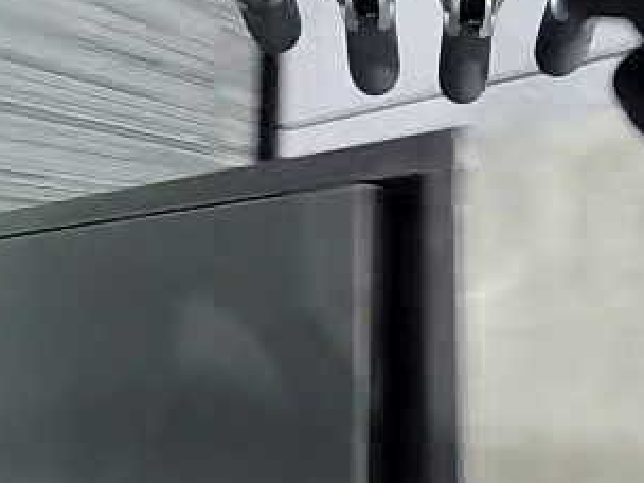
### The point at column 85, row 212 and the point at column 259, row 130: distance (m)? Leave out the unit.
0.523

### How far is the point at column 191, row 11 from where the picture was taken (m)? Leave out the unit.
0.842

### Distance to the point at column 259, row 130 exceeds distance to the point at column 371, row 1 by how much (m)? Leave out the unit.
0.746

### The point at column 85, row 212 and the point at column 185, row 66: which of them is farther from the lens?
point at column 185, row 66

### Check whether the point at column 153, row 147 lies at a greater depth than the point at column 11, row 45.
yes

